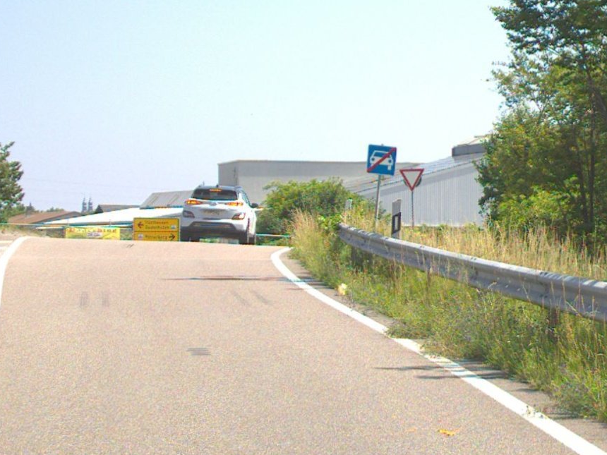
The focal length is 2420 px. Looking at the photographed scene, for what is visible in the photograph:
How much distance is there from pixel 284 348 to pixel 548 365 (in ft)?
13.2

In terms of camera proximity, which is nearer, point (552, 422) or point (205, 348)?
point (552, 422)

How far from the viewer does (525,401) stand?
16.9 meters

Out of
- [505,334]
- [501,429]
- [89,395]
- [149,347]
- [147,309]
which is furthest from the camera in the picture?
[147,309]

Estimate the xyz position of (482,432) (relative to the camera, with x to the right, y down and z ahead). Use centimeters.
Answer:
(110, 125, 1478)

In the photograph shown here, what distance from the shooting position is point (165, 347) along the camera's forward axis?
2207 centimetres

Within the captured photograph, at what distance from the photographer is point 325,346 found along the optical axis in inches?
875

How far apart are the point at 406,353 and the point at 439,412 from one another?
5.13 m

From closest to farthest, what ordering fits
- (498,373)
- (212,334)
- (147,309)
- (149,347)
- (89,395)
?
(89,395)
(498,373)
(149,347)
(212,334)
(147,309)

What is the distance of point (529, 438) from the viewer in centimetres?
1444

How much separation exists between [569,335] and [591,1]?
2219 centimetres

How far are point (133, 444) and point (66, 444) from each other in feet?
1.30

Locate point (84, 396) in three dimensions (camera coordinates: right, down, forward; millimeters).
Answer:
(-1565, 1197, 17402)

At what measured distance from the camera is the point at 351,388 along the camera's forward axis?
59.2 feet

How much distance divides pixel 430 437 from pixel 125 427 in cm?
197

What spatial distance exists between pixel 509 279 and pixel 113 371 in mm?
5519

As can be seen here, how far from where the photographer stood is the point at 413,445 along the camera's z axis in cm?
1425

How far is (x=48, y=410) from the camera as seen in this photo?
1634cm

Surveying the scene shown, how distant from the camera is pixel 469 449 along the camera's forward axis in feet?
45.5

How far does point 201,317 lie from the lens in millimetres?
26493

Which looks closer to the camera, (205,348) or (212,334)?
(205,348)

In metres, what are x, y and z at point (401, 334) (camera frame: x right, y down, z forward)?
(0.97, 1.05, 23.82)

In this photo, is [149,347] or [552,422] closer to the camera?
[552,422]
